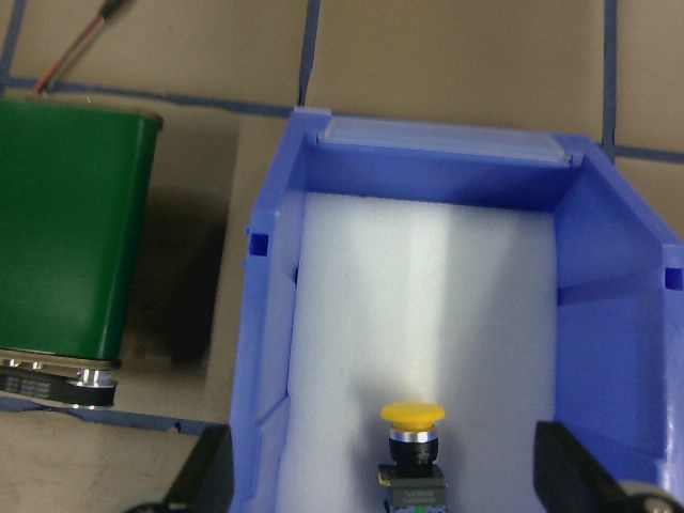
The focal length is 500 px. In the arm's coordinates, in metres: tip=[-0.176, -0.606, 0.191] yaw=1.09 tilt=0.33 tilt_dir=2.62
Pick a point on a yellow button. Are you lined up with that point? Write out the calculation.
Yellow button: pixel (414, 417)
Where the gripper would land: (362, 402)
Error right in the picture ≈ 0.028 m
Error up in the picture ≈ -0.007 m
Picture right, in the arm's axes = (cos(yaw), sin(yaw)) = (cos(1.09), sin(1.09)) = (0.462, 0.887)
Picture up, in the arm's axes = (-sin(yaw), cos(yaw)) = (-0.887, 0.462)
Move = error right · picture right + error up · picture up = 0.028 · (0.462, 0.887) + (-0.007) · (-0.887, 0.462) = (0.019, 0.022) m
Target = tip + move = (-0.176, -0.606) + (0.019, 0.022) = (-0.157, -0.584) m
Distance to move = √(0.019² + 0.022²) = 0.029 m
Lined up (within 0.02 m)? 0.029 ≥ 0.02, so no
